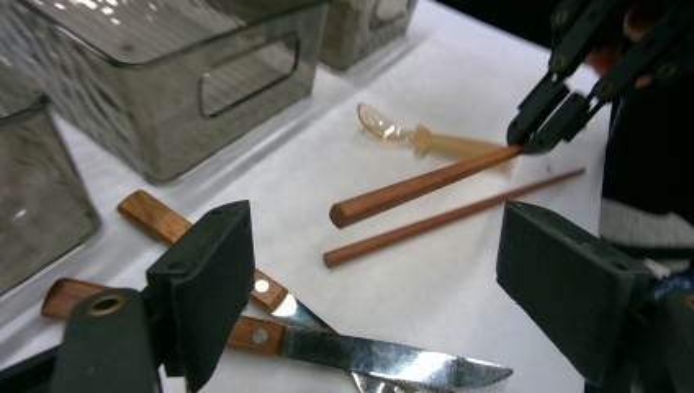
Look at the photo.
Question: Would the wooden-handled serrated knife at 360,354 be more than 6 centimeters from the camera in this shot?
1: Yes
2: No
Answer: 1

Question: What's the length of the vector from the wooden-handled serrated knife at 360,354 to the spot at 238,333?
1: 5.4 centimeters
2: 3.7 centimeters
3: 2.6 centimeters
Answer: 1

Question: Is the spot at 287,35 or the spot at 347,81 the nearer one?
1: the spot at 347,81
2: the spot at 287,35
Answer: 2

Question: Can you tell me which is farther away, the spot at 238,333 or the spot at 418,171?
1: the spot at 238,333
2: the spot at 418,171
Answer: 2

